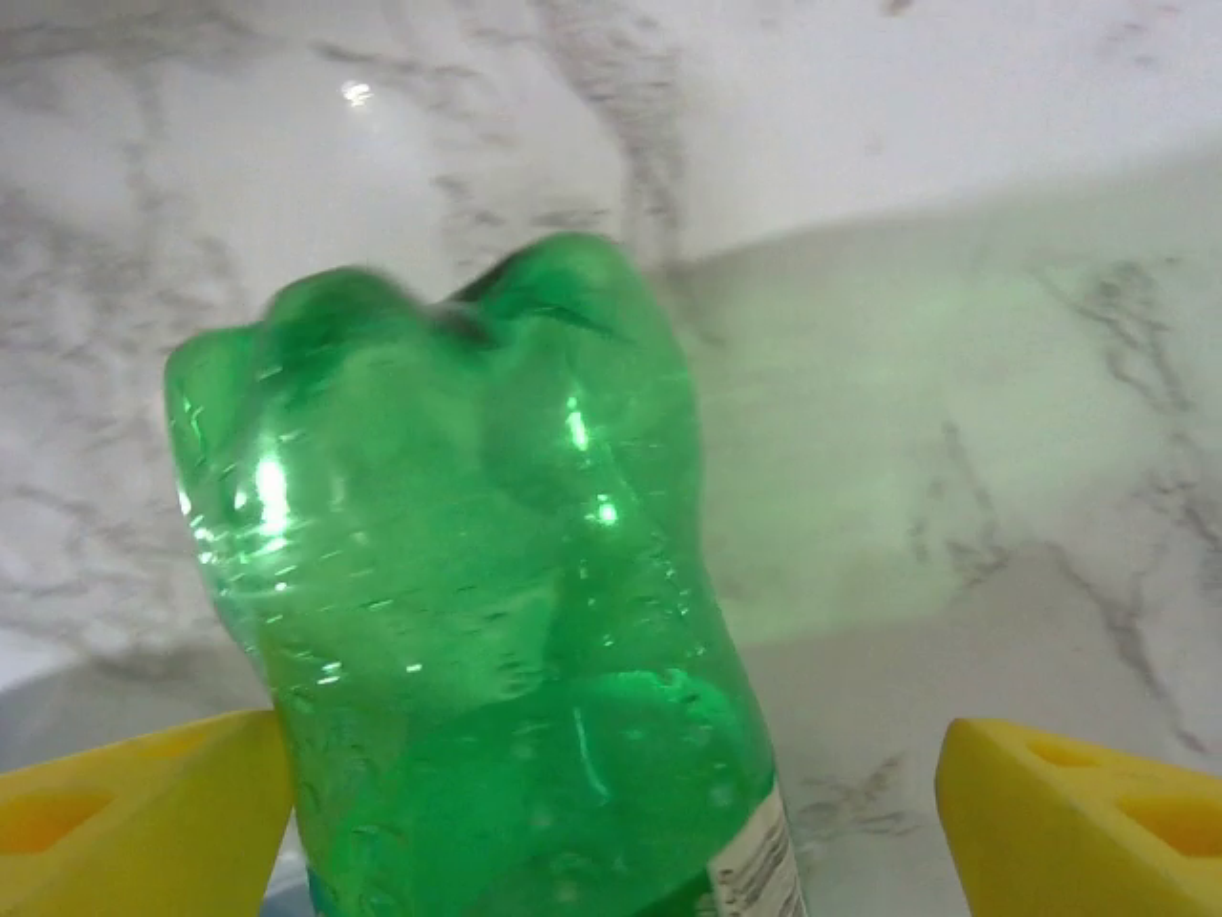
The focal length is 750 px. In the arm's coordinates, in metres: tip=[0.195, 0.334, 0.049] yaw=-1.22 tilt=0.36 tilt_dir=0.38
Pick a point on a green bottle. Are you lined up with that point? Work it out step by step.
Green bottle: at (443, 501)
Going straight down, the gripper lands at: (615, 754)
Gap right in the picture ≈ -0.018 m
Gap up in the picture ≈ 0.033 m
Picture right, in the arm's axes = (cos(yaw), sin(yaw)) = (cos(-1.22), sin(-1.22)) = (0.344, -0.939)
Picture up, in the arm's axes = (-sin(yaw), cos(yaw)) = (0.939, 0.344)
Move = gap right × picture right + gap up × picture up = -0.018 × (0.344, -0.939) + 0.033 × (0.939, 0.344) = (0.025, 0.028) m
Goal = tip + move = (0.195, 0.334) + (0.025, 0.028) = (0.220, 0.362) m
Distance to move = √(0.025² + 0.028²) = 0.038 m
Lined up (within 0.02 m)? 0.038 ≥ 0.02, so no
